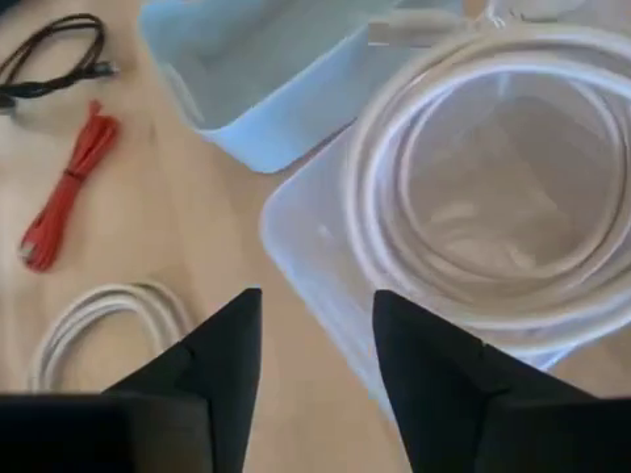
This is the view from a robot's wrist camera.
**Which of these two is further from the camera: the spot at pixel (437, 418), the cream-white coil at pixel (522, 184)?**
The cream-white coil at pixel (522, 184) is the farther one.

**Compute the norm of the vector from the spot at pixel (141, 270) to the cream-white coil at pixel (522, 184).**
I'd say 27.5 centimetres.

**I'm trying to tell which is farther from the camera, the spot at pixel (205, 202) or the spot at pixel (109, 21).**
Probably the spot at pixel (109, 21).

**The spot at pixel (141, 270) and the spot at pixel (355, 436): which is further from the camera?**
I'd go with the spot at pixel (141, 270).

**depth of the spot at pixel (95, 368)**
Roughly 31.6 centimetres from the viewpoint.

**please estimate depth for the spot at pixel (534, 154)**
I'd say 26.9 centimetres.

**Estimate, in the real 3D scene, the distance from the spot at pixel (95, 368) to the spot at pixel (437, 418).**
Just about 31.4 centimetres.

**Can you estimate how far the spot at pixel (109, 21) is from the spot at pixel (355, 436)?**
approx 45.2 centimetres

